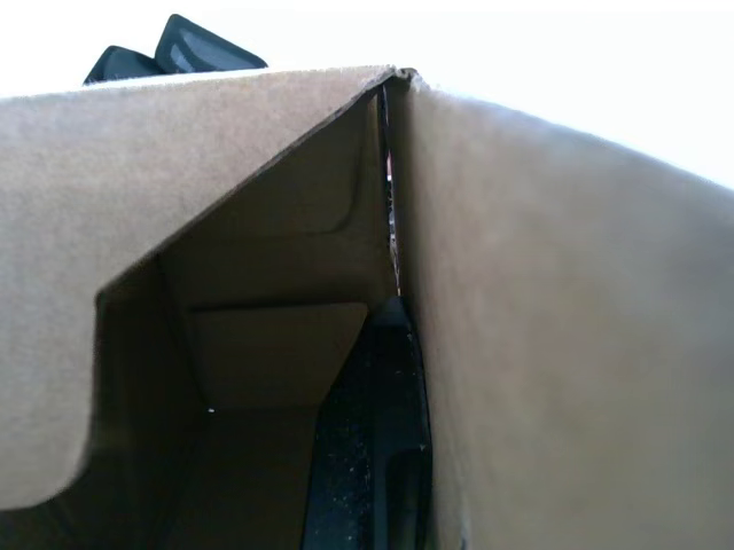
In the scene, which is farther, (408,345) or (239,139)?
(408,345)

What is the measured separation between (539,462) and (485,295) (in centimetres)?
2.4

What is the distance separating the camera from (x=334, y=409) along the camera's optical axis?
6.7cm

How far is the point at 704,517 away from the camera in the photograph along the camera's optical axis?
0.121 feet

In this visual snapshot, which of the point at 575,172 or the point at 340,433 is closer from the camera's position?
the point at 575,172

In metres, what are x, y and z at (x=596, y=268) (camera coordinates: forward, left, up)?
(0.046, -0.023, 0.000)

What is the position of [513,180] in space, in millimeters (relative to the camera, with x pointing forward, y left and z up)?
(60, -19, 12)

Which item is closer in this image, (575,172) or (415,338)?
(575,172)

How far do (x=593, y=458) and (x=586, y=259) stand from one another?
0.075ft

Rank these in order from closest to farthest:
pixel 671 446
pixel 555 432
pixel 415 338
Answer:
pixel 671 446, pixel 555 432, pixel 415 338

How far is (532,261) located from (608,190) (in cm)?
2.1

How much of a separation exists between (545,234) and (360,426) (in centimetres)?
3.6

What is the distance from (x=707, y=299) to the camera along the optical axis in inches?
1.45

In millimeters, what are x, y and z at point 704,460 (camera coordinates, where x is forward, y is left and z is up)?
(33, -25, -14)

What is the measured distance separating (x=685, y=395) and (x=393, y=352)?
0.044 meters

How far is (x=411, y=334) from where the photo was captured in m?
0.084

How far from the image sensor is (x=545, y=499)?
0.060 metres

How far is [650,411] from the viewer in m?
0.035

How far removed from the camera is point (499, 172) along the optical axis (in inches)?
2.46

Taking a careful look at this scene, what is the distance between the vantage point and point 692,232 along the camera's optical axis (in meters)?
0.034

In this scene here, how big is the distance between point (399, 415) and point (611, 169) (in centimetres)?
4.4

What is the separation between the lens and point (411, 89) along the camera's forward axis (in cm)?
6.9

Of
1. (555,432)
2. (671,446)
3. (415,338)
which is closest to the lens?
(671,446)
